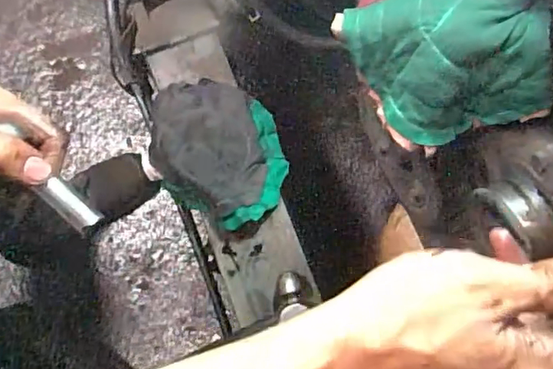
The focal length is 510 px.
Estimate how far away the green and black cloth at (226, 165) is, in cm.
57.7
